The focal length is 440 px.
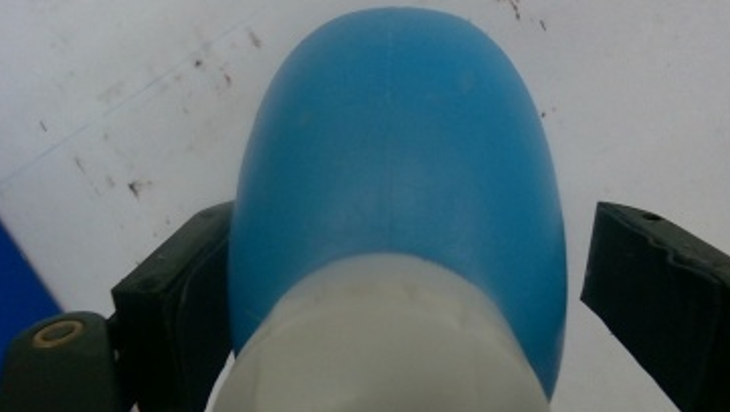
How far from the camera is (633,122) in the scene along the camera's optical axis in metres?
0.207

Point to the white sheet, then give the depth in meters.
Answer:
(656, 73), 0.201 meters

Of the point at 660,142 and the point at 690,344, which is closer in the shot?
the point at 690,344

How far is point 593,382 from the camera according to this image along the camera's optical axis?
0.237m

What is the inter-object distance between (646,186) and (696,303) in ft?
0.557

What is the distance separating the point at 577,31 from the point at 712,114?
77 millimetres

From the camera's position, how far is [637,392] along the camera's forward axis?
23.6cm

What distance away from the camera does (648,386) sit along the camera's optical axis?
235 mm

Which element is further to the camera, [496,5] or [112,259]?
[112,259]

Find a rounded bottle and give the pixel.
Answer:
(399,225)

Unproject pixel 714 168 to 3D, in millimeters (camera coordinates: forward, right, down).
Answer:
(208, 171, -18)

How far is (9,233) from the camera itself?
24.9 centimetres

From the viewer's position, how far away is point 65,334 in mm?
66

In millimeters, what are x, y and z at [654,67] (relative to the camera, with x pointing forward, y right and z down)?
(200, 136, -65)

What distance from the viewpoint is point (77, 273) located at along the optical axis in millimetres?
253

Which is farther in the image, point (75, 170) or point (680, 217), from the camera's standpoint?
point (75, 170)

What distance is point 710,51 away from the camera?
0.197 m

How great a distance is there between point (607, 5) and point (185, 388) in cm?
22.5

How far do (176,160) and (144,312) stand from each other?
18.4cm
